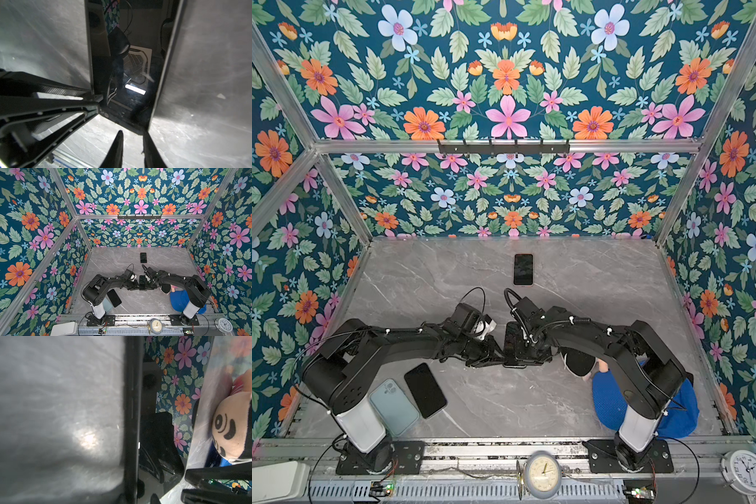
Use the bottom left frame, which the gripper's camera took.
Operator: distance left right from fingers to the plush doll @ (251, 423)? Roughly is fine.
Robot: 15 centimeters to the right, approximately.
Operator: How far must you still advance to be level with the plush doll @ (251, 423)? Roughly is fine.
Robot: Still 9 centimeters.
